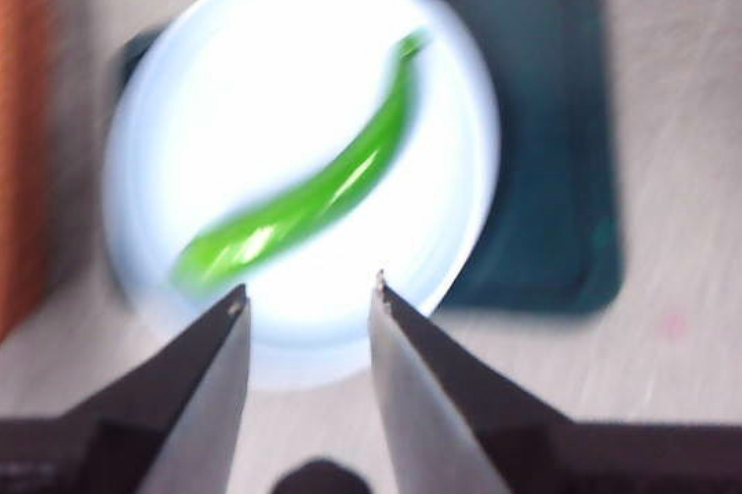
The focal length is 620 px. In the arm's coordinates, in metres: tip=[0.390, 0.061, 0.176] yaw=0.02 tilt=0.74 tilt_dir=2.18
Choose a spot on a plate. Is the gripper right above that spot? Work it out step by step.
Plate: pixel (268, 75)
Spot straight below the gripper: (472, 314)
Offset right in the image ≈ -0.095 m
Offset up in the image ≈ 0.121 m
Image right, in the arm's axes = (cos(yaw), sin(yaw)) = (cos(0.02), sin(0.02)) = (1.000, 0.020)
Image up, in the arm's axes = (-sin(yaw), cos(yaw)) = (-0.020, 1.000)
Move = offset right * image right + offset up * image up = -0.095 * (1.000, 0.020) + 0.121 * (-0.020, 1.000) = (-0.097, 0.119) m
Target = tip + move = (0.390, 0.061) + (-0.097, 0.119) = (0.293, 0.180) m
Distance to move = sqrt((-0.097)^2 + 0.119^2) = 0.154 m
Lined up (within 0.02 m)? 0.154 >= 0.02, so no
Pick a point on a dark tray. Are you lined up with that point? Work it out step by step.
Dark tray: pixel (544, 257)
Spot straight below the gripper: (472, 314)
Offset right in the image ≈ 0.031 m
Offset up in the image ≈ 0.023 m
Image right, in the arm's axes = (cos(yaw), sin(yaw)) = (cos(0.02), sin(0.02)) = (1.000, 0.020)
Image up, in the arm's axes = (-sin(yaw), cos(yaw)) = (-0.020, 1.000)
Move = offset right * image right + offset up * image up = 0.031 * (1.000, 0.020) + 0.023 * (-0.020, 1.000) = (0.031, 0.024) m
Target = tip + move = (0.390, 0.061) + (0.031, 0.024) = (0.421, 0.085) m
Distance to move = sqrt(0.031^2 + 0.024^2) = 0.039 m
Lined up (within 0.02 m)? 0.039 >= 0.02, so no
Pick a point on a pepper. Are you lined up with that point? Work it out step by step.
Pepper: pixel (265, 229)
Spot straight below the gripper: (472, 314)
Offset right in the image ≈ -0.084 m
Offset up in the image ≈ 0.038 m
Image right, in the arm's axes = (cos(yaw), sin(yaw)) = (cos(0.02), sin(0.02)) = (1.000, 0.020)
Image up, in the arm's axes = (-sin(yaw), cos(yaw)) = (-0.020, 1.000)
Move = offset right * image right + offset up * image up = -0.084 * (1.000, 0.020) + 0.038 * (-0.020, 1.000) = (-0.085, 0.036) m
Target = tip + move = (0.390, 0.061) + (-0.085, 0.036) = (0.305, 0.097) m
Distance to move = sqrt((-0.085)^2 + 0.036^2) = 0.092 m
Lined up (within 0.02 m)? 0.092 >= 0.02, so no
